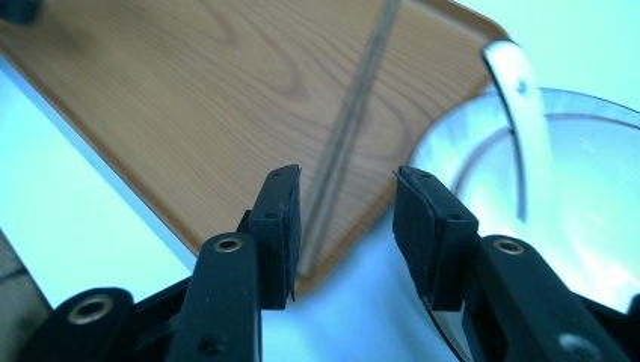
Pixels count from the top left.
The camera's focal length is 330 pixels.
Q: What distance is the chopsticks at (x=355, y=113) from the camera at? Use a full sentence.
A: In camera coordinates, the chopsticks at (x=355, y=113) has a depth of 220 mm.
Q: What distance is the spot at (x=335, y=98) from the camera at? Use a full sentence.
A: In camera coordinates, the spot at (x=335, y=98) has a depth of 226 mm.
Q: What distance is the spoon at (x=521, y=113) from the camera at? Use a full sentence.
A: In camera coordinates, the spoon at (x=521, y=113) has a depth of 122 mm.
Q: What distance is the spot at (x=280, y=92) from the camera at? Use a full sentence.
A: In camera coordinates, the spot at (x=280, y=92) has a depth of 228 mm.
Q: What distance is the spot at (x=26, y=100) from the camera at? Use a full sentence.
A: In camera coordinates, the spot at (x=26, y=100) has a depth of 224 mm.
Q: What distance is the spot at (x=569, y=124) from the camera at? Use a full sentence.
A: In camera coordinates, the spot at (x=569, y=124) has a depth of 130 mm.
